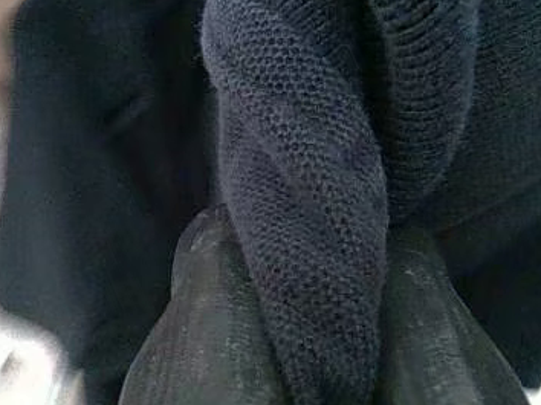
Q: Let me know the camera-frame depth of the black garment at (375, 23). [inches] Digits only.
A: 2.6
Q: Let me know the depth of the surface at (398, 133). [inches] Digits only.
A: 2.8
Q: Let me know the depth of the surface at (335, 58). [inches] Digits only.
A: 2.5
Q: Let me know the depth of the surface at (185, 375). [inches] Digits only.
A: 2.3
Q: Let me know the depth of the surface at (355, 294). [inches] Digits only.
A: 2.3
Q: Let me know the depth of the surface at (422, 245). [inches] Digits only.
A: 3.0
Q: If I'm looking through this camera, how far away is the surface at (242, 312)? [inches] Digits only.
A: 2.4
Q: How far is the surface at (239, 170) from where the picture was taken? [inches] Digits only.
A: 2.6
